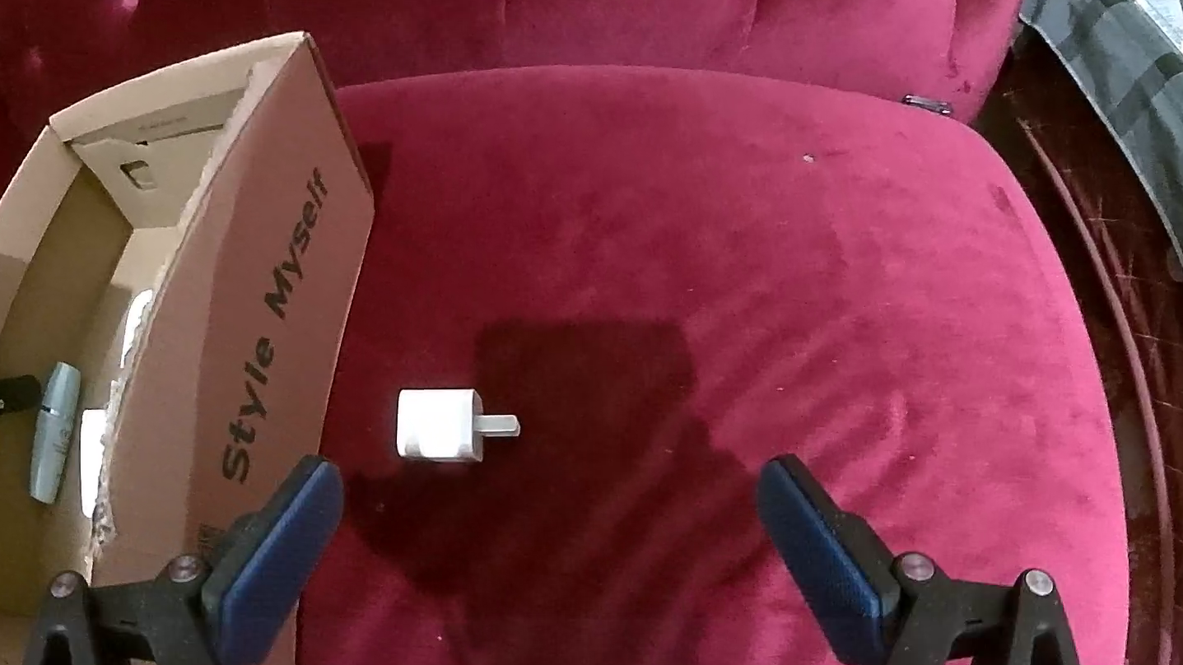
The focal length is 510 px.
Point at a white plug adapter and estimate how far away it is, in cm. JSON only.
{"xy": [437, 425], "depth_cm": 18.1}
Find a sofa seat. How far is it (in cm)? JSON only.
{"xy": [769, 319], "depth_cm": 22.4}
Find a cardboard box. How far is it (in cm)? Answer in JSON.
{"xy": [267, 343], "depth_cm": 16.1}
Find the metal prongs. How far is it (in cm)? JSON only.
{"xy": [497, 425], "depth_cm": 18.7}
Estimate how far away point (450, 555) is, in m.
0.182
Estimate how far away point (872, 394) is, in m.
0.204
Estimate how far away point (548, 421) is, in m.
0.207
